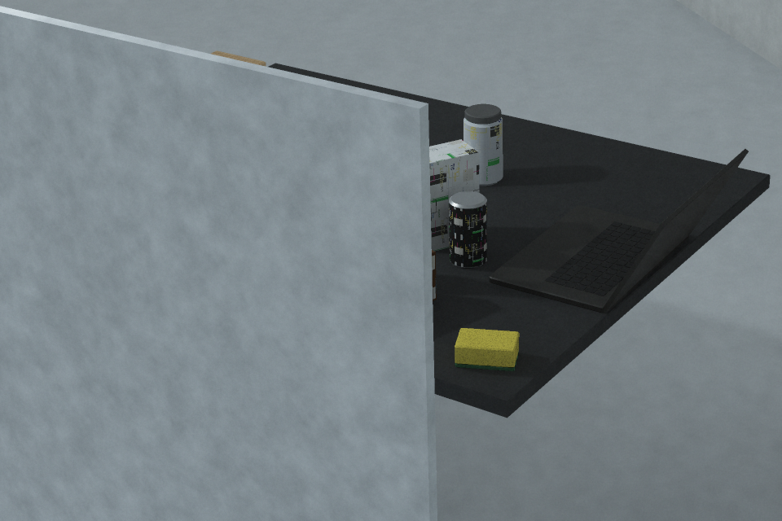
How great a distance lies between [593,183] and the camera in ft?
10.80

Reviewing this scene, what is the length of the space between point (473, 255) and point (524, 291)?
0.12 meters

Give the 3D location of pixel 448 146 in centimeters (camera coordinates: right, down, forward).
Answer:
(10.1, -20.0, 303.6)

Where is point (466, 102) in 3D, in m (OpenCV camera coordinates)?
(0.269, -0.565, 6.136)

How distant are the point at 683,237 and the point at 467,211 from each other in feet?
1.28

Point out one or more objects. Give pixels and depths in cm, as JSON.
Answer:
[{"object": "sponge", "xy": [486, 349], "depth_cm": 267.2}, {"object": "can", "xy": [467, 229], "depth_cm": 295.5}]

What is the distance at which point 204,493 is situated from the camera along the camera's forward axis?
107.82 inches

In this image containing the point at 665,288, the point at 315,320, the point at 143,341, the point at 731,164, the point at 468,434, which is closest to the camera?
the point at 315,320

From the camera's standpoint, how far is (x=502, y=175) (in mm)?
3310

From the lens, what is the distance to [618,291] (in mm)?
2801

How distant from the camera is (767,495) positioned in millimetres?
3944

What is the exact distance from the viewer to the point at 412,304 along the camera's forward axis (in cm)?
231.5

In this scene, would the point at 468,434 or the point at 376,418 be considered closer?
the point at 376,418

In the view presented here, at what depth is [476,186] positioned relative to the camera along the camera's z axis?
3040mm

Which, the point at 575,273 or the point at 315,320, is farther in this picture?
the point at 575,273

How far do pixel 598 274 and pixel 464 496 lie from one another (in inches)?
46.54

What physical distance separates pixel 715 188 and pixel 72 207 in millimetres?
1074

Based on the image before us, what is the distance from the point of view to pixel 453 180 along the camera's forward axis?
301.2 cm
